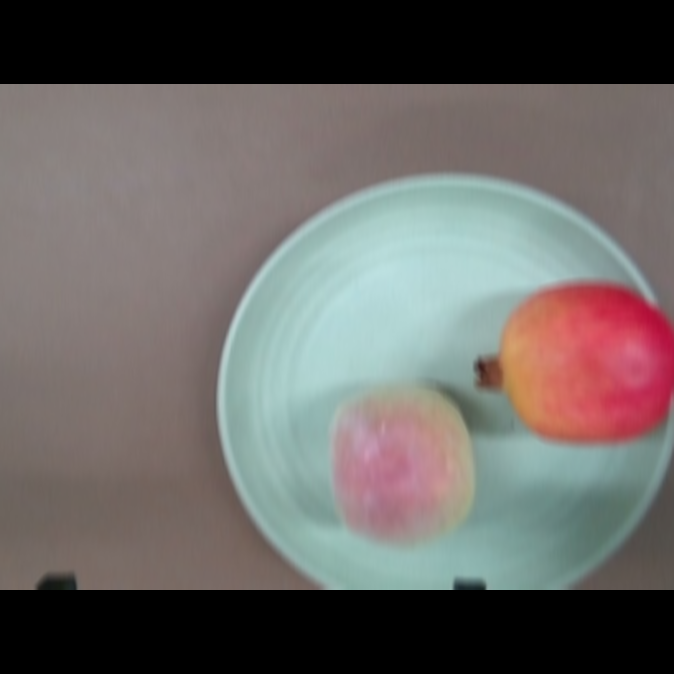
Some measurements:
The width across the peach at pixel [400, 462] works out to 67mm.
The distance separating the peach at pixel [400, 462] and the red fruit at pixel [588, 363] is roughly 91mm.
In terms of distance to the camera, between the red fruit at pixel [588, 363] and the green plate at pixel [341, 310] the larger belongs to the green plate.
